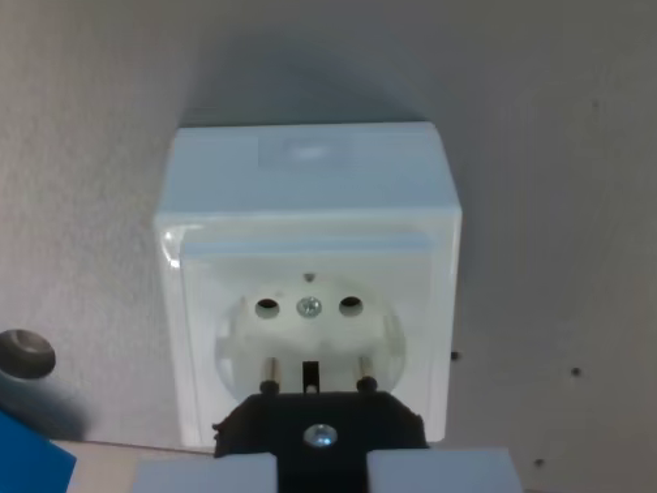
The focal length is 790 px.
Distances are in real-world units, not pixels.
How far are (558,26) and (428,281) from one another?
0.067 metres

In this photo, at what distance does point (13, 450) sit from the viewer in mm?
219

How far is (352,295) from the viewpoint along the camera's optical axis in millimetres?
176

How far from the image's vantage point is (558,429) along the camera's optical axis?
0.242 m

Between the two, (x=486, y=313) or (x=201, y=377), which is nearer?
(x=201, y=377)

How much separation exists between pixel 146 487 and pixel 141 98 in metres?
0.109

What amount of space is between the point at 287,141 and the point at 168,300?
1.85 inches

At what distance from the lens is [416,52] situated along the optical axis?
18.2 centimetres

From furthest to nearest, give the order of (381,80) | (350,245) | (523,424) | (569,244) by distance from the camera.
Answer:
(523,424) → (569,244) → (381,80) → (350,245)

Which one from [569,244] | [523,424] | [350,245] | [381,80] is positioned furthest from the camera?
[523,424]

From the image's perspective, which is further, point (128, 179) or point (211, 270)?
point (128, 179)

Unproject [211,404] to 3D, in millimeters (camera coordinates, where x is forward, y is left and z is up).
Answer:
(173, 26, -35)

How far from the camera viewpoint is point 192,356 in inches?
6.57

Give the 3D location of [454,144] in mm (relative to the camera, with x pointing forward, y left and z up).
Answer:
(194, -30, 25)

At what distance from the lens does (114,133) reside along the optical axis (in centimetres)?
19.0

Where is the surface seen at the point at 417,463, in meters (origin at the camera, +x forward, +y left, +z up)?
(0.107, -0.012, -0.029)

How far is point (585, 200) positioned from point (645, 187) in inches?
0.57

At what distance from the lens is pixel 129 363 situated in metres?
0.226

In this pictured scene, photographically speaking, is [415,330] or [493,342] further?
[493,342]

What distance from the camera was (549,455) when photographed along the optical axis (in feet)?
0.813

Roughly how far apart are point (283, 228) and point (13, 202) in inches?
3.31

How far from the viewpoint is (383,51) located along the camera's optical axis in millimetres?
182
